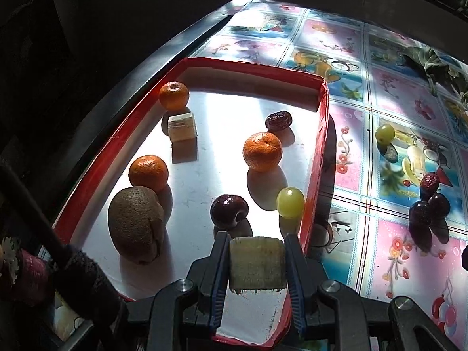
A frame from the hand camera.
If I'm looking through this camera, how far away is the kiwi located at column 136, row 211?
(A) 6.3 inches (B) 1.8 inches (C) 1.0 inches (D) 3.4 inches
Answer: A
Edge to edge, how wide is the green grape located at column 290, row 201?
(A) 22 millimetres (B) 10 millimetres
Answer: A
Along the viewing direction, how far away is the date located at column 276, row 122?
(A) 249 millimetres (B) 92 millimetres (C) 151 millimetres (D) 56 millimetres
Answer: A
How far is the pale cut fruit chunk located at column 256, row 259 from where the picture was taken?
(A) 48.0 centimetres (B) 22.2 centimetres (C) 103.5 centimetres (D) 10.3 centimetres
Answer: D
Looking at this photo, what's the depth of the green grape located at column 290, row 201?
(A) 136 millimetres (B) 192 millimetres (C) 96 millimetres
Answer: B
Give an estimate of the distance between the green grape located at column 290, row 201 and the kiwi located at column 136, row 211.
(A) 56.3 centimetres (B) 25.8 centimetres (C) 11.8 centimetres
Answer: C
